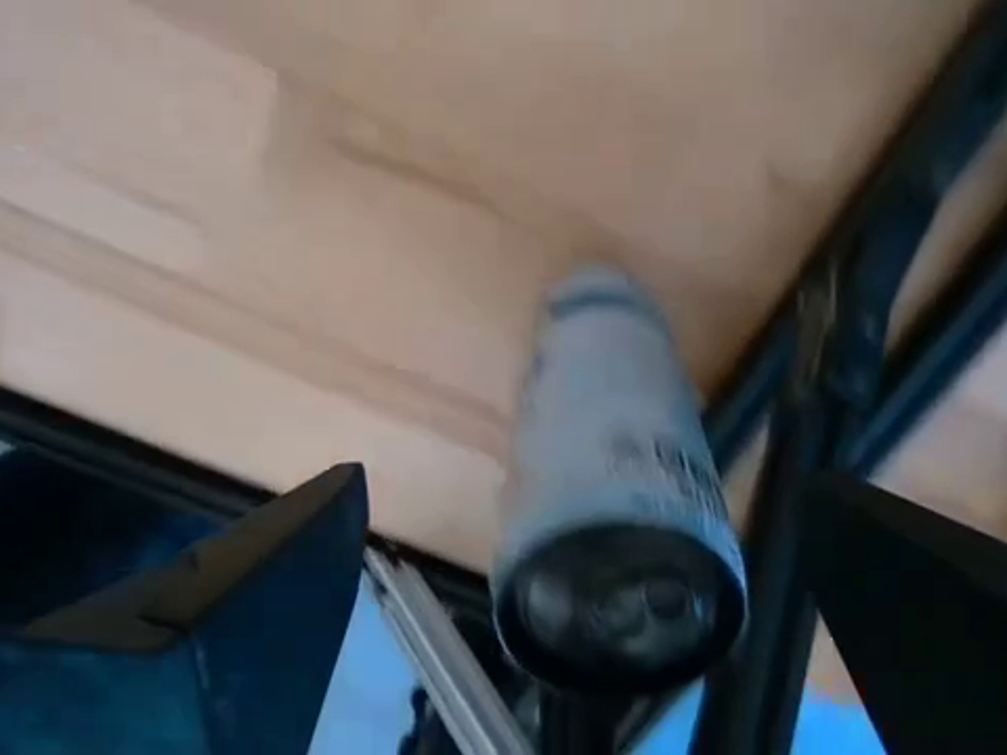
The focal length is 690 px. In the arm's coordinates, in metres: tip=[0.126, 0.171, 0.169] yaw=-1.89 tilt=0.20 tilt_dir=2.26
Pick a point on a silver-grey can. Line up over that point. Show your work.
Silver-grey can: pixel (615, 493)
Where the gripper would land: (608, 194)
Offset right in the image ~ 0.005 m
Offset up in the image ~ -0.022 m
Image right, in the arm's axes = (cos(yaw), sin(yaw)) = (cos(-1.89), sin(-1.89)) = (-0.314, -0.949)
Image up, in the arm's axes = (-sin(yaw), cos(yaw)) = (0.949, -0.314)
Move = offset right * image right + offset up * image up = 0.005 * (-0.314, -0.949) + (-0.022) * (0.949, -0.314) = (-0.022, 0.002) m
Goal = tip + move = (0.126, 0.171) + (-0.022, 0.002) = (0.104, 0.173) m
Length of the move = sqrt((-0.022)**2 + 0.002**2) = 0.022 m
Lined up before moving (within 0.02 m)? 0.022 >= 0.02, so no
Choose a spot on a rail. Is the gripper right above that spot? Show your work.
Rail: pixel (867, 336)
Where the gripper would land: (608, 194)
Offset right in the image ~ 0.092 m
Offset up in the image ~ -0.034 m
Image right, in the arm's axes = (cos(yaw), sin(yaw)) = (cos(-1.89), sin(-1.89)) = (-0.314, -0.949)
Image up, in the arm's axes = (-sin(yaw), cos(yaw)) = (0.949, -0.314)
Move = offset right * image right + offset up * image up = 0.092 * (-0.314, -0.949) + (-0.034) * (0.949, -0.314) = (-0.061, -0.077) m
Goal = tip + move = (0.126, 0.171) + (-0.061, -0.077) = (0.065, 0.094) m
Length of the move = sqrt((-0.061)**2 + (-0.077)**2) = 0.098 m
Lined up (within 0.02 m)? 0.098 >= 0.02, so no
